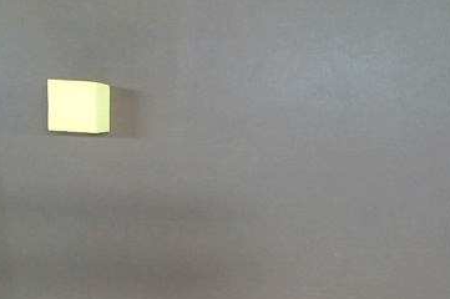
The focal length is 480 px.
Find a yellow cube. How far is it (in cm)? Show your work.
Location: (79, 105)
Endpoints: (49, 106), (109, 106)
Apparent span = 109 - 49 = 60 px
Actual span: about 7.3 cm
Depth = focal length * actual span / apparent span = 480 * 7.3 / 60 = 58.4 cm
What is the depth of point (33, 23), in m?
0.631
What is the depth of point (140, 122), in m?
0.656
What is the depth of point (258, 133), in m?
0.659
